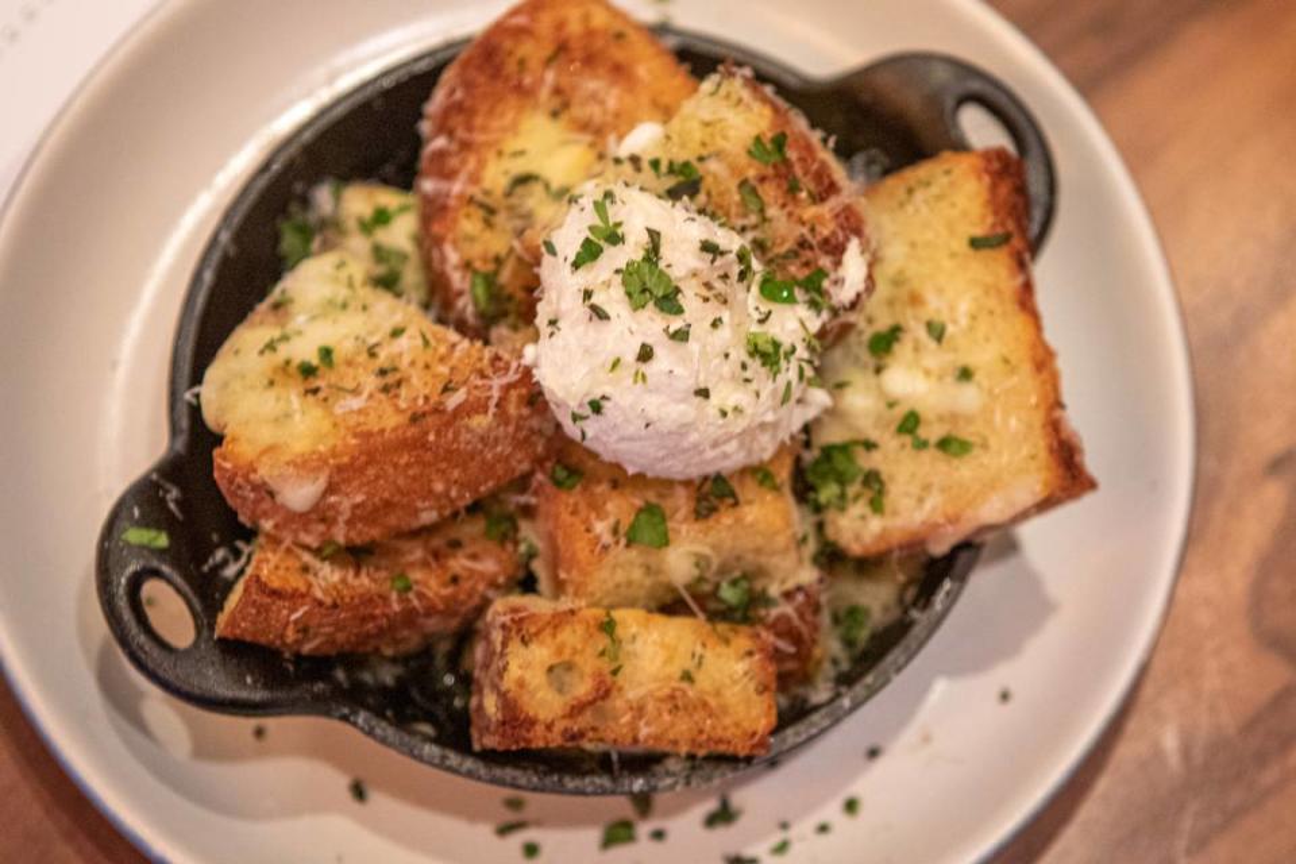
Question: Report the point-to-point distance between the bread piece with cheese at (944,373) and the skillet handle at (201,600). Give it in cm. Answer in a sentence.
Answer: In the real scene, the bread piece with cheese at (944,373) and the skillet handle at (201,600) are separated by 15.1 cm, point to point.

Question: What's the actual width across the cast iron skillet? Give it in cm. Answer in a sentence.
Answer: The cast iron skillet has a width of 15.0 cm.

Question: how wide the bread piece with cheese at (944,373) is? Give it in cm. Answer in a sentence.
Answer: The span of the bread piece with cheese at (944,373) from edge to edge is 4.7 cm.

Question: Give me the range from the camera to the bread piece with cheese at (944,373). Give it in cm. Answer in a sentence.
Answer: From the viewpoint of this photo, the bread piece with cheese at (944,373) is 37.6 cm away.

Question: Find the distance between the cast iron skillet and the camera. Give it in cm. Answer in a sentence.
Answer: The cast iron skillet appears at a camera distance of 37.6 cm.

